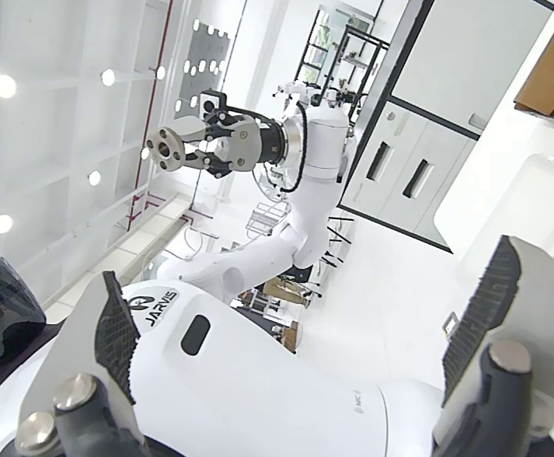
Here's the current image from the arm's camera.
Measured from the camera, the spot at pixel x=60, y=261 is 5.71 meters away.
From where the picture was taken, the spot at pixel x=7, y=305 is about 0.49 meters away.
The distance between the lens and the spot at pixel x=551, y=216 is 0.50 meters.
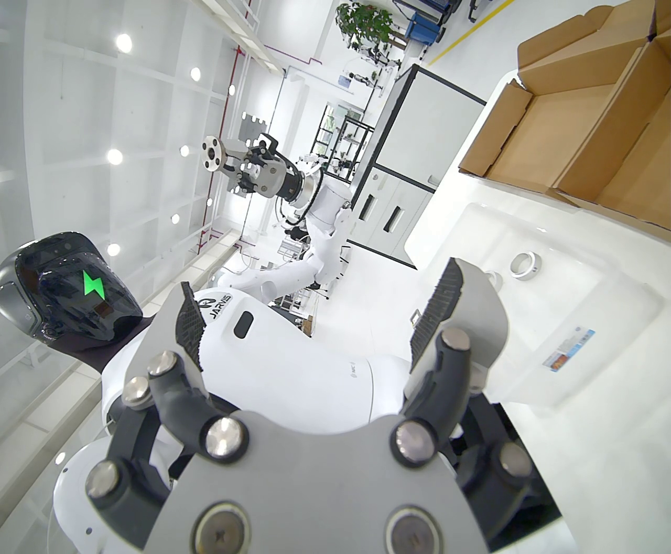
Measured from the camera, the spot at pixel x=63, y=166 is 2.96 meters away.
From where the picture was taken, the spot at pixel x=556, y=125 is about 0.43 meters away.
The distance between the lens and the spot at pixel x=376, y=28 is 3.64 meters.
